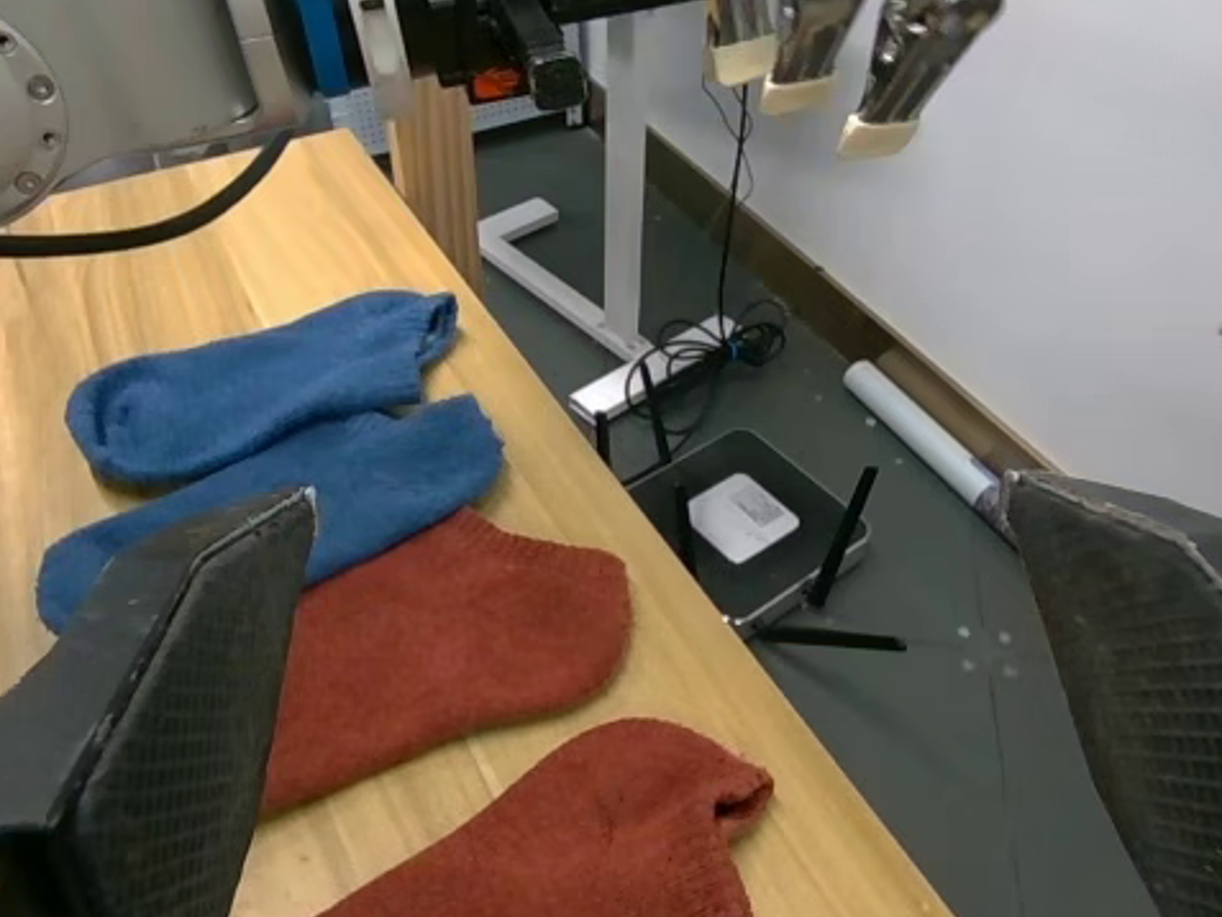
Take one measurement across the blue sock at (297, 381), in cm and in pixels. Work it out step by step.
True span ≈ 16.7 cm
Opposite edges: (78, 442), (453, 338)
Span in the image = √((453 - 78)² + (442 - 338)²) = 389 px
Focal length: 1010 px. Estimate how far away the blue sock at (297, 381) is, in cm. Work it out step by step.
Distance = focal length · true span / span in the image = 1010 · 16.7 / 389 = 43.4 cm
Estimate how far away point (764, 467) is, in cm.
116.4
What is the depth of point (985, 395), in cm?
124.1
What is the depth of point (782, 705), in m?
0.337
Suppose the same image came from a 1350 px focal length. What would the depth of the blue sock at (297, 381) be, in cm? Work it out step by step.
Distance = focal length · true span / span in the image = 1350 · 16.7 / 389 = 58.0 cm
